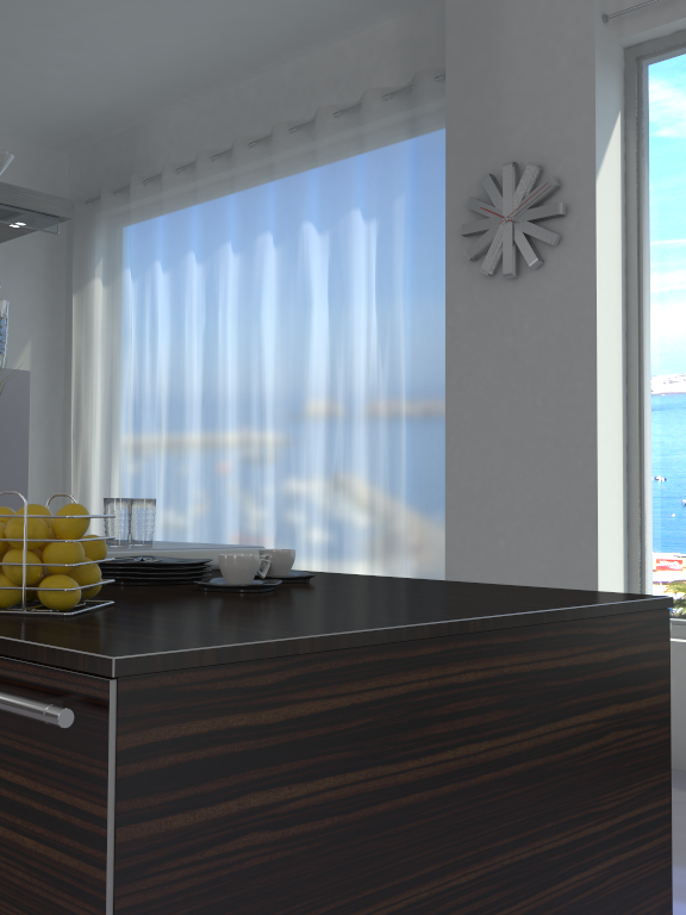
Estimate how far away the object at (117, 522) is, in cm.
257.3
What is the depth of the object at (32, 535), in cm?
153.7
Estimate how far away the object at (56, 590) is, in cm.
151.7
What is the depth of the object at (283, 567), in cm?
225.5
